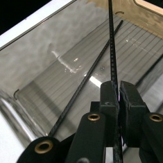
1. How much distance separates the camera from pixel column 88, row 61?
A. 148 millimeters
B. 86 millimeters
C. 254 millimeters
C.
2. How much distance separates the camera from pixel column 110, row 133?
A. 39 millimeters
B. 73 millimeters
B.
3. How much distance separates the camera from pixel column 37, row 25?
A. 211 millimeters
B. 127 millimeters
A.
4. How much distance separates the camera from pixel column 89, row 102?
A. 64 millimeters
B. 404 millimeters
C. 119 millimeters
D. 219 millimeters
D.
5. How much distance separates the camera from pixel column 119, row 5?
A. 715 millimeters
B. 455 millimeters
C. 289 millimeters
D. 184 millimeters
C.
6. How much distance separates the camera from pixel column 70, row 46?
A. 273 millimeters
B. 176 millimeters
A.
